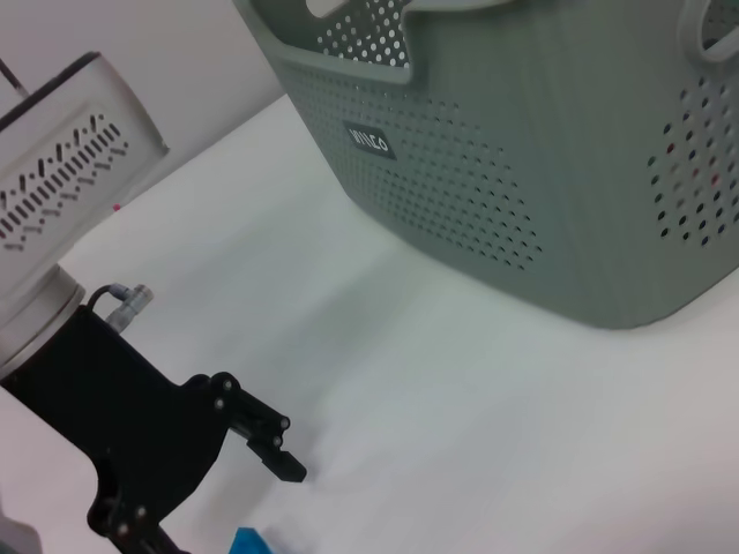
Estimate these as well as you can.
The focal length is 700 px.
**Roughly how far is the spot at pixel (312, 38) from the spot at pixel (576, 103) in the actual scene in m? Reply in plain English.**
Measured in 3D, the distance from the spot at pixel (312, 38) to the spot at pixel (576, 103) is 0.342 metres.

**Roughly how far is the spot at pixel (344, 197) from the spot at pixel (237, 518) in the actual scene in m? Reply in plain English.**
Measured in 3D, the distance from the spot at pixel (344, 197) to the spot at pixel (237, 518) is 0.305 metres.

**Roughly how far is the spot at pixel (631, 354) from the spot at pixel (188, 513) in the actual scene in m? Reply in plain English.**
Measured in 3D, the distance from the spot at pixel (631, 354) to the spot at pixel (188, 513) is 0.266 metres.

